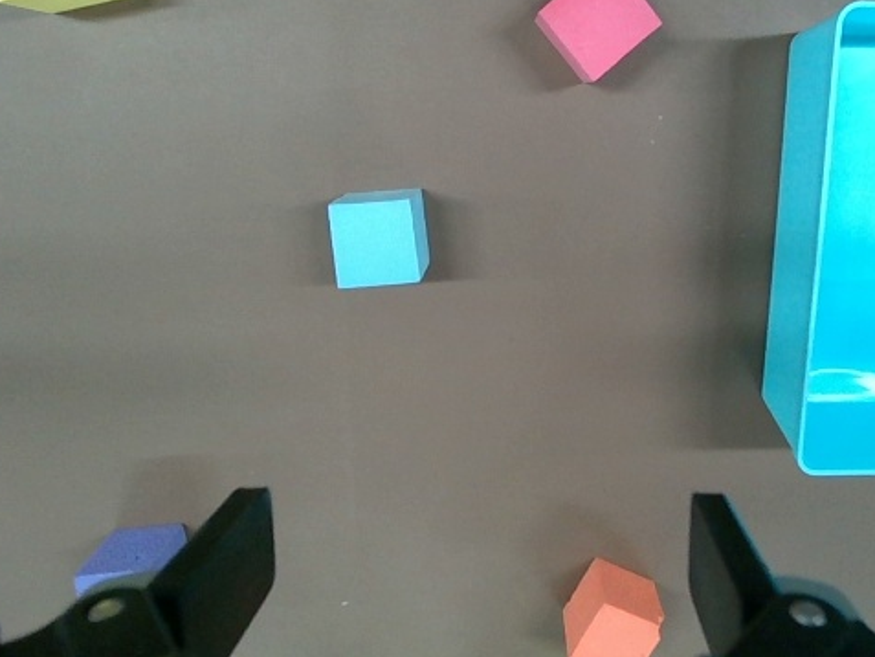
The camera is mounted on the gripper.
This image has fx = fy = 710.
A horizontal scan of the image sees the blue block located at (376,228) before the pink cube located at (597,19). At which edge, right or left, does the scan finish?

right

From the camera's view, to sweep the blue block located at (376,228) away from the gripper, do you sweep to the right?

no

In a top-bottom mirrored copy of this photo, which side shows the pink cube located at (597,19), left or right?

right

